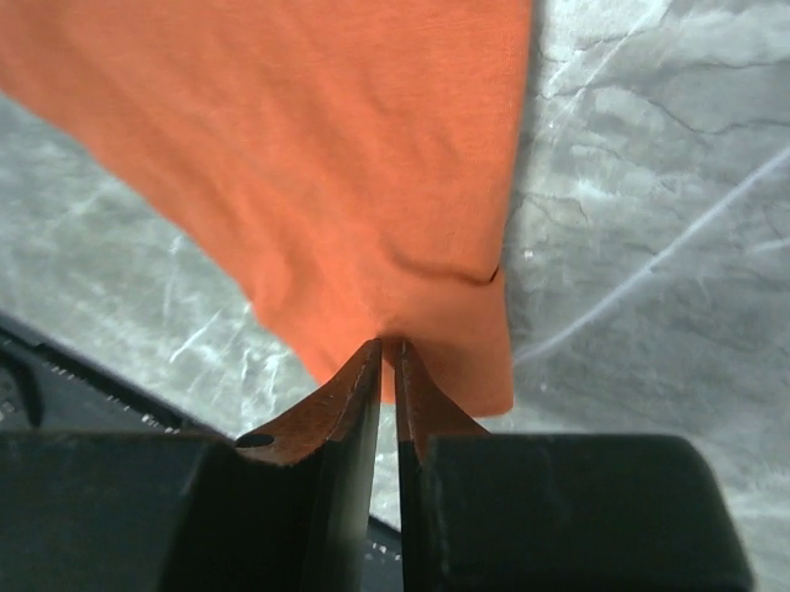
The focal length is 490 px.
Prompt: What is the depth gap between the gripper fingertips and the orange fabric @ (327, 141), along the approach direction only in cm? No need to be exact.
Response: 4

Prompt: Where does the orange fabric sit, left or right, with respect to the gripper?
Response: left

